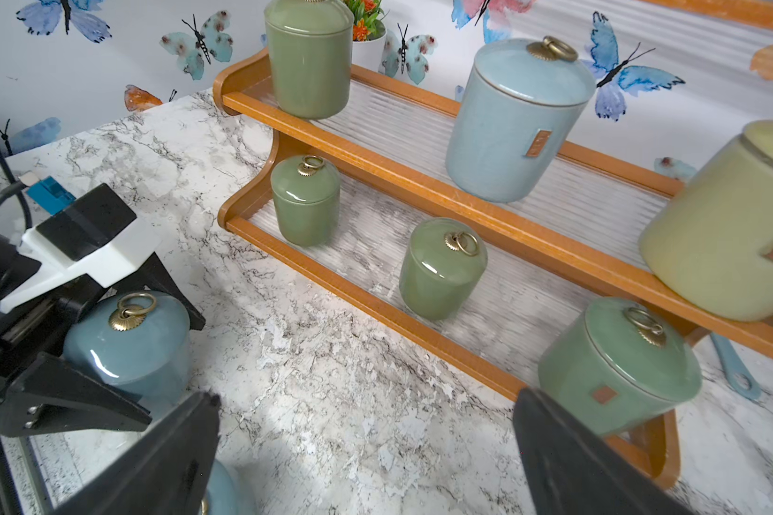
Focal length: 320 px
Determine whether the blue canister near column 530, row 88 is narrower than 0.038 meters.
No
